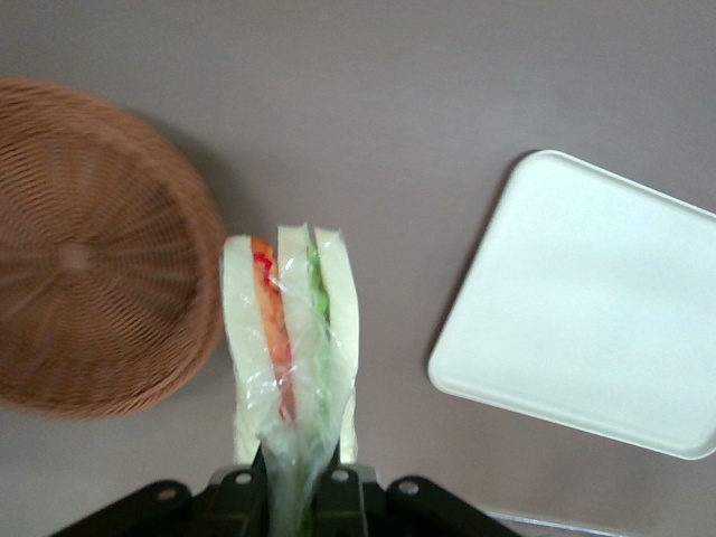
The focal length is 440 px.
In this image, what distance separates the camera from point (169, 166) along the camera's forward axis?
337 millimetres

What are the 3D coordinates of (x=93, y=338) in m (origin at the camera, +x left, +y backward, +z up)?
(0.258, -0.416, -0.062)

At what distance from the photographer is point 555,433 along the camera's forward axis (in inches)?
19.83

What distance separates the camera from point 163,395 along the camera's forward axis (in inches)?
15.53

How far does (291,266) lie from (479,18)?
12.59 inches

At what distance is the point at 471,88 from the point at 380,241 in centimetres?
15.9

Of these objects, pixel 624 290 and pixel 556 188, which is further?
pixel 624 290

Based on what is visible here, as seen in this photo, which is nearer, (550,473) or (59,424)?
(59,424)

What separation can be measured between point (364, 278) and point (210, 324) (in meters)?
0.15

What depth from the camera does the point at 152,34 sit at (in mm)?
356

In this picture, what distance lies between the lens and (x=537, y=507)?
536 mm

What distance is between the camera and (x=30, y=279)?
1.300 feet

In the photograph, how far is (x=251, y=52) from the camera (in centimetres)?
36.5

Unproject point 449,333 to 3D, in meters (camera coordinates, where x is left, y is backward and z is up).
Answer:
(-0.092, -0.452, -0.062)

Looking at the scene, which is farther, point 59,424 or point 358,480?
point 59,424

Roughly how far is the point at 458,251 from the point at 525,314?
10.3cm

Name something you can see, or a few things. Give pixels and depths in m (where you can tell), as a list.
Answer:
- reddish-brown wicker basket (95, 252): 0.392 m
- clear-wrapped sandwich (289, 341)
- cream-beige tray (593, 303): 0.455 m

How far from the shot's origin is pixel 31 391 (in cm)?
40.1
